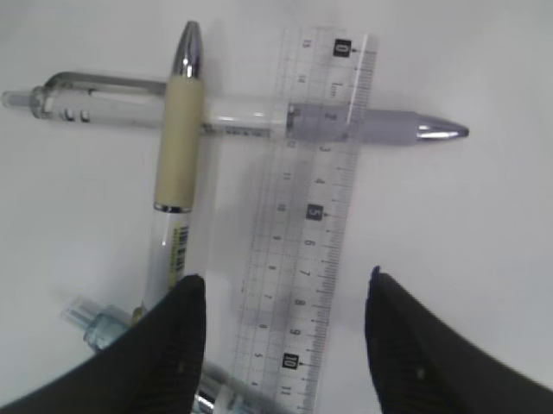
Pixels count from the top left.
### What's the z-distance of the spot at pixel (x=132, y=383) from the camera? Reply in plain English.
Looks like 69 millimeters.

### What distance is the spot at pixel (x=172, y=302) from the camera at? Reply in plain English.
Close to 99 millimeters.

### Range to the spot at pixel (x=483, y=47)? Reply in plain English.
Its depth is about 132 millimeters.

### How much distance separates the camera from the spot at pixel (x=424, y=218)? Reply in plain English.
Somewhere near 140 millimeters.

